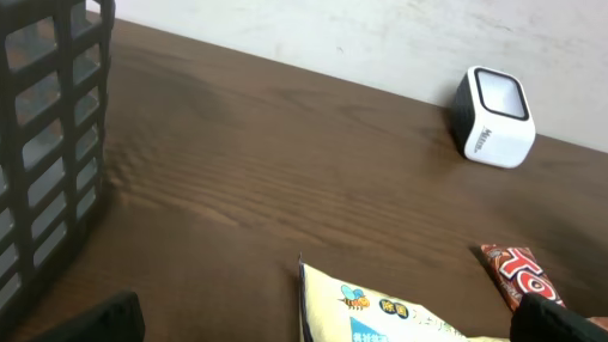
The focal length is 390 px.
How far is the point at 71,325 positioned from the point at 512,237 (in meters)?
0.412

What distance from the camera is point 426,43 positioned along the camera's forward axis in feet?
1.824

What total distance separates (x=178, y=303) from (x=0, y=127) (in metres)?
0.150

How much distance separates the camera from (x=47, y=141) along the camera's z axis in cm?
18.6

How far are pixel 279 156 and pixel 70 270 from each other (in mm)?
210

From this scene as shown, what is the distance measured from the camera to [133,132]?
1.233ft

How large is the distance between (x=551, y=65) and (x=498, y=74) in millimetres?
105

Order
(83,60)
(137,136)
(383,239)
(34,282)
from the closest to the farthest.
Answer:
(83,60), (34,282), (383,239), (137,136)

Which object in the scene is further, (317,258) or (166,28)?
(166,28)

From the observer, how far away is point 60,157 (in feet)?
0.634

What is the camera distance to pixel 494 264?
0.331m

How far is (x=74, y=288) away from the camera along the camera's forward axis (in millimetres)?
242

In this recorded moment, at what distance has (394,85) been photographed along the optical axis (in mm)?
597

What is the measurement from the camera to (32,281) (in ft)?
0.696

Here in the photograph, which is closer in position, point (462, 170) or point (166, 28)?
point (462, 170)

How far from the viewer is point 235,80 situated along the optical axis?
507 millimetres

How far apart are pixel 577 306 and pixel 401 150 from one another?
9.48 inches

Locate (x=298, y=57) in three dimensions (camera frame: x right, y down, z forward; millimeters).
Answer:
(-7, -169, 585)

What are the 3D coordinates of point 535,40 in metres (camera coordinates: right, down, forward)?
(0.333, -0.189, 0.540)

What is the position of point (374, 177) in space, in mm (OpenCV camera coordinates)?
(75, 7, 413)

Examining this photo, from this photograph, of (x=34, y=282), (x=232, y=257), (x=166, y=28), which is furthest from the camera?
(x=166, y=28)

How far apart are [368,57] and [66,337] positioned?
55.9 centimetres
